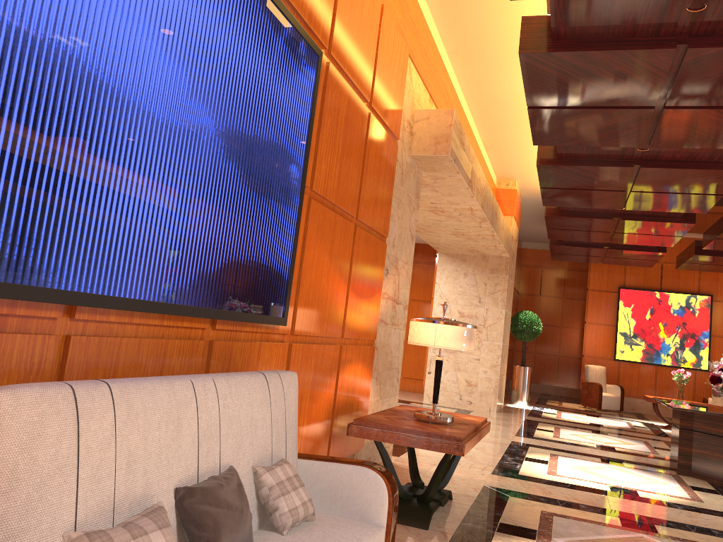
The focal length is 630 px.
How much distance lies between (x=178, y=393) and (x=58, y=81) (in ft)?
3.19

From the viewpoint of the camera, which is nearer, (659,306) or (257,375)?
(257,375)

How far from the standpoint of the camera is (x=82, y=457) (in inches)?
60.5

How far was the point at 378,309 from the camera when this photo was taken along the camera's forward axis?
483 centimetres

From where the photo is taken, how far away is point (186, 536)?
1848mm

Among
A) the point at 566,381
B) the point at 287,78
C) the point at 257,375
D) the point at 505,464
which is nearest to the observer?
the point at 257,375

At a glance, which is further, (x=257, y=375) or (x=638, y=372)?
(x=638, y=372)

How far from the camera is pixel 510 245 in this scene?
11216 millimetres

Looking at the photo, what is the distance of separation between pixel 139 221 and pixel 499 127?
7.44 meters

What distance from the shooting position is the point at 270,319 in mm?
2951

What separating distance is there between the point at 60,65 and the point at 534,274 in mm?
17093

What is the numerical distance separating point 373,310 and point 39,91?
334 centimetres

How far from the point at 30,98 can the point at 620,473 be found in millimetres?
6608

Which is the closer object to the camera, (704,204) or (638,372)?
(704,204)

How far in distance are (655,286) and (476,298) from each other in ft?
19.5

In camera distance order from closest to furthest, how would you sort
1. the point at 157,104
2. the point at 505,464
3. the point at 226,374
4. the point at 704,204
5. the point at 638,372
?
the point at 157,104 → the point at 226,374 → the point at 505,464 → the point at 704,204 → the point at 638,372

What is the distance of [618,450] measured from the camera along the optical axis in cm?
810

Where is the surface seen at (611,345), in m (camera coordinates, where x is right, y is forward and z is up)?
(5.90, 14.80, -2.35)

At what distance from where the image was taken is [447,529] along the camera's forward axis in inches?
152

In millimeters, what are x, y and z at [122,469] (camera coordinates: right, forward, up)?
(-635, 1661, -594)

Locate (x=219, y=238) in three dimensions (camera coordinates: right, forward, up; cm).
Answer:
(-57, 249, 3)

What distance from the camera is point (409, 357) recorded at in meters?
12.8

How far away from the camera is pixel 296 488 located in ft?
7.82
